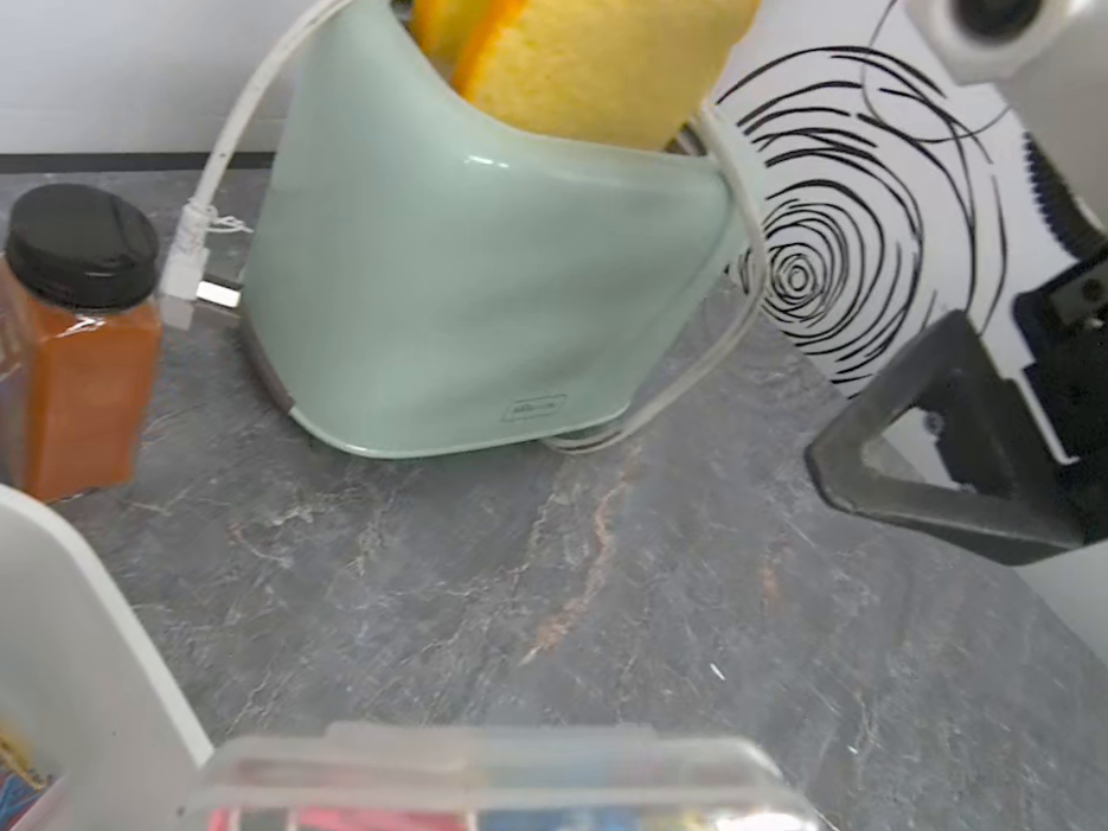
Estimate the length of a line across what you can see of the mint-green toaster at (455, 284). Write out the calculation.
True size ≈ 14.7 cm
Edge pixels: (372, 455), (530, 134)
Size in pixels = √((530 - 372)² + (455 - 134)²) = 358 px
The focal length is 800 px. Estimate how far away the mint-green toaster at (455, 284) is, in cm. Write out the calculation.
Depth = focal length × true size / size in pixels = 800 × 14.7 / 358 = 32.8 cm
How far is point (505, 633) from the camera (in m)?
0.357
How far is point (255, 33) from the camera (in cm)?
49.0
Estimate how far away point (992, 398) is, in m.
0.215
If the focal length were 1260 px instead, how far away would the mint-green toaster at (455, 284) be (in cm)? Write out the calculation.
Depth = focal length × true size / size in pixels = 1260 × 14.7 / 358 = 51.7 cm
